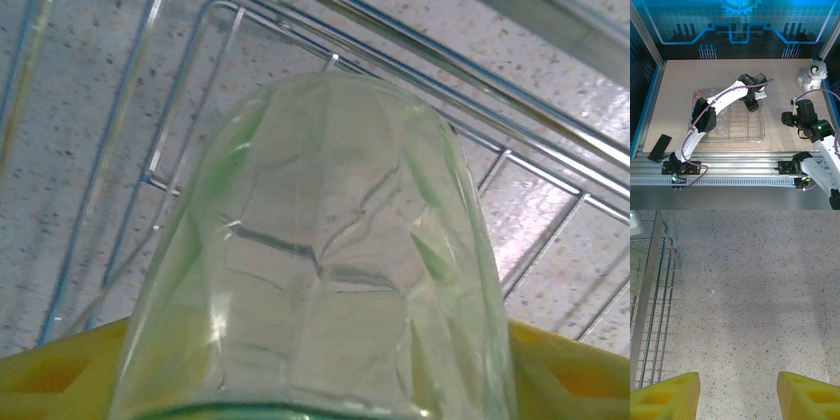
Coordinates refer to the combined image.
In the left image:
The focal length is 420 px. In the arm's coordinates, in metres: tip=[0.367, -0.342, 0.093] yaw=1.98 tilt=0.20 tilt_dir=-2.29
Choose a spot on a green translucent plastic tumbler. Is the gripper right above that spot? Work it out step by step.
Green translucent plastic tumbler: pixel (314, 250)
Spot straight below the gripper: (337, 214)
Offset right in the image ≈ 0.001 m
Offset up in the image ≈ 0.031 m, ignoring height (the point only appears below the landing spot because of the viewpoint)
Image right, in the arm's axes = (cos(yaw), sin(yaw)) = (cos(1.98), sin(1.98)) = (-0.398, 0.917)
Image up, in the arm's axes = (-sin(yaw), cos(yaw)) = (-0.917, -0.398)
Move = offset right · image right + offset up · image up = 0.001 · (-0.398, 0.917) + 0.031 · (-0.917, -0.398) = (-0.029, -0.011) m
Target = tip + move = (0.367, -0.342) + (-0.029, -0.011) = (0.338, -0.353) m
Length of the move = √((-0.029)² + (-0.011)²) = 0.031 m
Lined up (within 0.02 m)? 0.031 ≥ 0.02, so no
